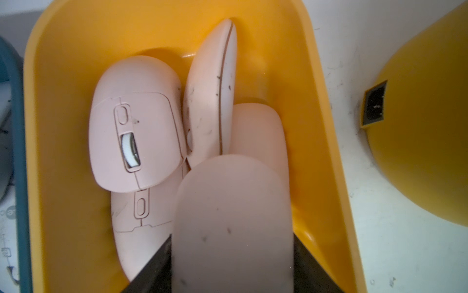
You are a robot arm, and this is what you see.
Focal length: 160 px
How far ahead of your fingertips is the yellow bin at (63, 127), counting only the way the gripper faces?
Around 3.1 centimetres
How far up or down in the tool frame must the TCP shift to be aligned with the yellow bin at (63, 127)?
Up: 5.2 centimetres
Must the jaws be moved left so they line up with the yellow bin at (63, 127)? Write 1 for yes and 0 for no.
1
